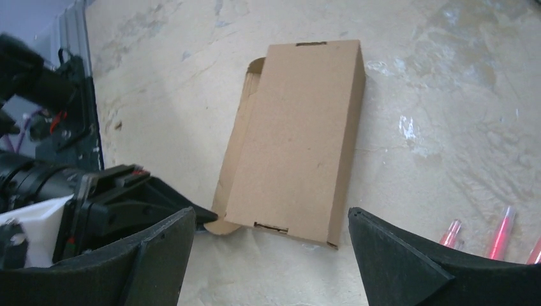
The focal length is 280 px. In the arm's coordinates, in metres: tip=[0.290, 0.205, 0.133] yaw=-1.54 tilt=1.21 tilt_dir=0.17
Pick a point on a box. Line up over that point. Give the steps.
Box: pixel (288, 160)
Going straight down, the gripper lands at: (306, 223)
Offset right in the picture ≈ -0.013 m
Offset up in the picture ≈ 0.052 m
Picture right, in the arm's axes = (cos(yaw), sin(yaw)) = (cos(-1.54), sin(-1.54)) = (0.031, -1.000)
Picture up, in the arm's axes = (-sin(yaw), cos(yaw)) = (1.000, 0.031)
Move = offset right · picture right + offset up · picture up = -0.013 · (0.031, -1.000) + 0.052 · (1.000, 0.031) = (0.052, 0.015) m
Goal = tip + move = (0.290, 0.205) + (0.052, 0.015) = (0.342, 0.220) m
Distance to move = √(0.052² + 0.015²) = 0.054 m
Lined up to begin with (within 0.02 m)? 0.054 ≥ 0.02, so no
